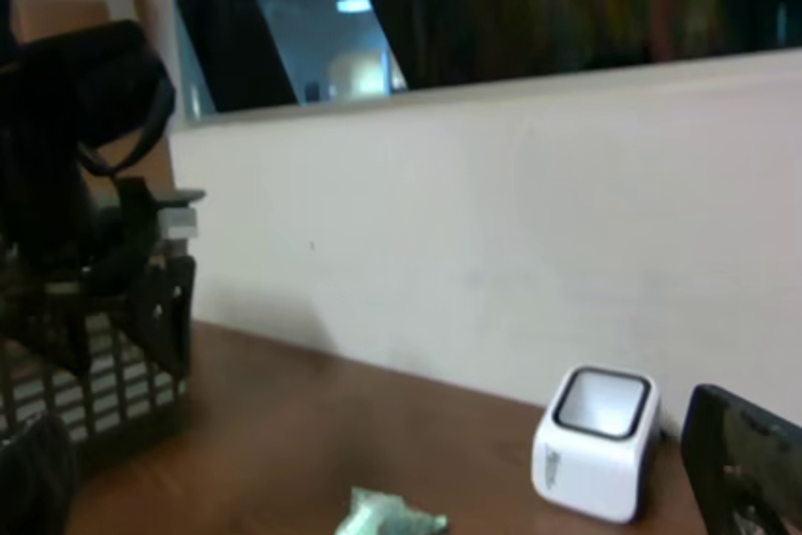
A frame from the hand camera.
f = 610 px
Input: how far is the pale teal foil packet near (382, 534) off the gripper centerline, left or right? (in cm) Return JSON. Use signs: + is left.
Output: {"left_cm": -1.2}
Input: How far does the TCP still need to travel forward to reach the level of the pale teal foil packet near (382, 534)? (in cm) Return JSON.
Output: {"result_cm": 23.5}
